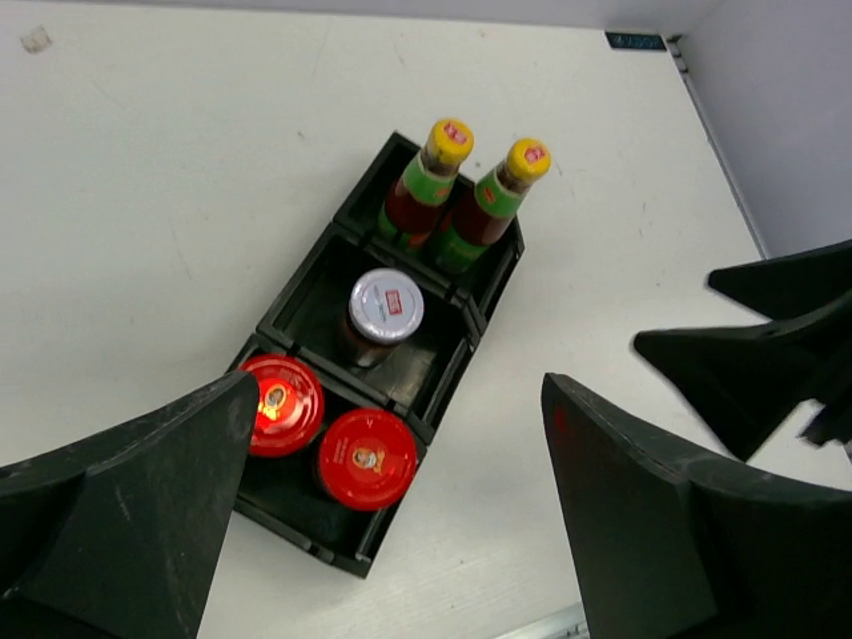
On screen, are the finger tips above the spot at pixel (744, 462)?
Yes

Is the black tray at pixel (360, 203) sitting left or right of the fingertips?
Left

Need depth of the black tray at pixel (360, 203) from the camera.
48.7 cm

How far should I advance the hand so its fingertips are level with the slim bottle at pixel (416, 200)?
26.9 cm

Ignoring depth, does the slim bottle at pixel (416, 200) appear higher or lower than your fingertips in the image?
Higher

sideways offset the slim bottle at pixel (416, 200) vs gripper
0.3 cm right

